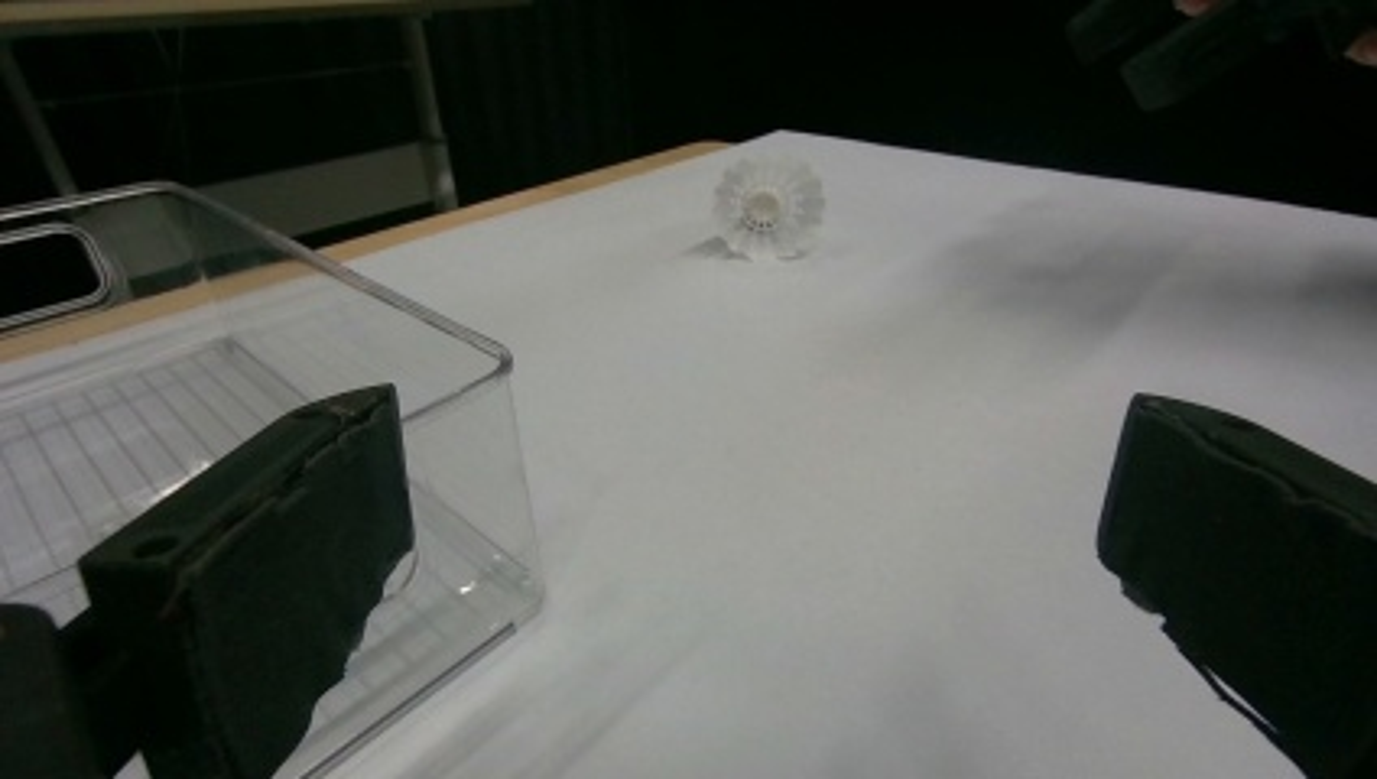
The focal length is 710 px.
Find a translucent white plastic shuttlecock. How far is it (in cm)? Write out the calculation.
Location: (768, 212)
Opposite edges: (716, 209), (820, 209)
Size in the image = 820 - 716 = 104 px
Physical size: about 6.2 cm
Depth = focal length * physical size / size in the image = 710 * 6.2 / 104 = 42.3 cm
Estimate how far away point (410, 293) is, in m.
0.39
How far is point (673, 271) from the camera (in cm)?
40.6
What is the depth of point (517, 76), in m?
1.96
